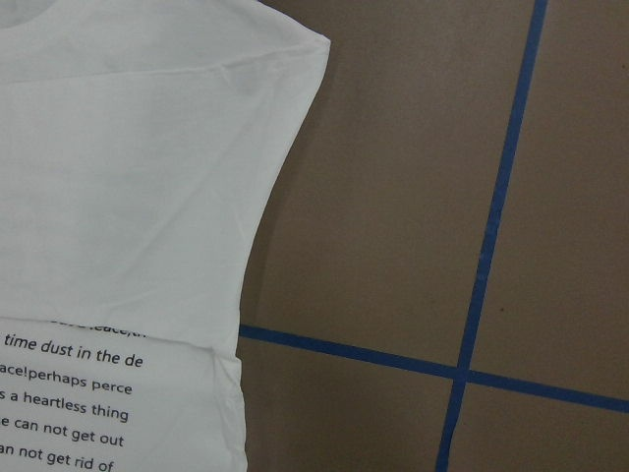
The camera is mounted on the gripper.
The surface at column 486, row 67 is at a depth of 35.6 centimetres.
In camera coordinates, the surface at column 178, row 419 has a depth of 35.6 centimetres.
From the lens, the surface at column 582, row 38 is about 35.6 centimetres away.
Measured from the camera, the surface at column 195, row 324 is 35.6 centimetres away.
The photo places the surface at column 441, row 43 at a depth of 35.6 centimetres.
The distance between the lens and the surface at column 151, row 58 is 35.7 centimetres.
